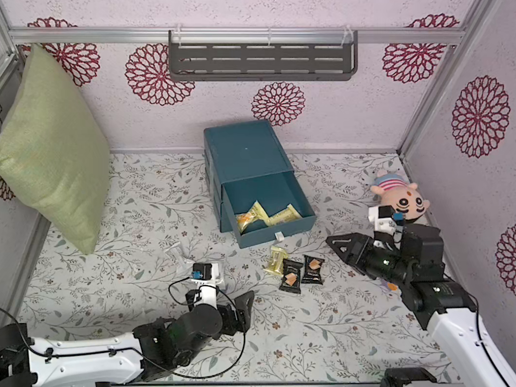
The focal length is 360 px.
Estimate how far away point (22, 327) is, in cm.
47.0
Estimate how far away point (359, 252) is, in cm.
69.5
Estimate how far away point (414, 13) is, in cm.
93.5
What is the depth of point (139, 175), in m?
1.18
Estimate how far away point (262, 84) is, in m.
1.10
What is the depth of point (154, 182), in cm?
116.6
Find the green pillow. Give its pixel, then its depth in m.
(64, 173), 0.865 m
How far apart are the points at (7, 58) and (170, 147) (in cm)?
54.0
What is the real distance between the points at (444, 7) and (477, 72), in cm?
19.0
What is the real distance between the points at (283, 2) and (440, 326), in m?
0.79
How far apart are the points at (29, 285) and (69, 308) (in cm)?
14.2
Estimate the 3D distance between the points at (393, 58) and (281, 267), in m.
0.67
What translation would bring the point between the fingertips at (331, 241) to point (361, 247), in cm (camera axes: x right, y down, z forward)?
2.4, -0.5, -10.6
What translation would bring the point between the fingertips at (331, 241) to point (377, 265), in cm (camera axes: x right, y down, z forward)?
5.2, 2.8, -11.5
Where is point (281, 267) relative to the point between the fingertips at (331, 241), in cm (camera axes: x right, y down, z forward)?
-8.4, 9.0, 14.6
